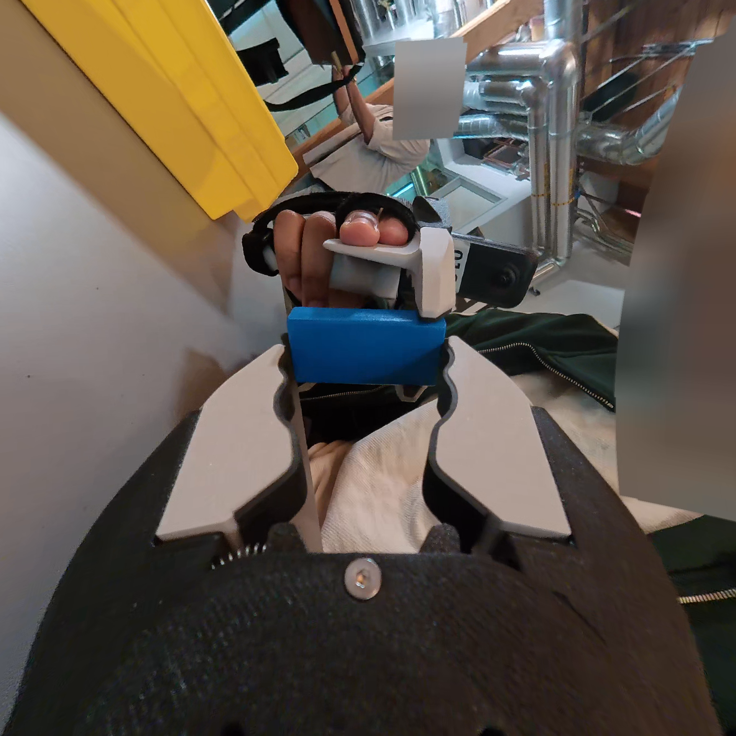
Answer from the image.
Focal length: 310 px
1. Of the two, point (487, 497) and point (514, 253), which one is farther back?
point (514, 253)
2. So how far away from us is point (610, 180) in this picture, in mm? Leave out the unit.
2683
3. From this vantage point, how far off is point (220, 88), in mm? Leave out the unit.
244
4. Need depth of point (293, 188) from the camera. Answer in mm. Leave out the unit.
2105
5. Checking: how far is point (132, 289) from my camera right now, in mm? Leave out the unit.
160
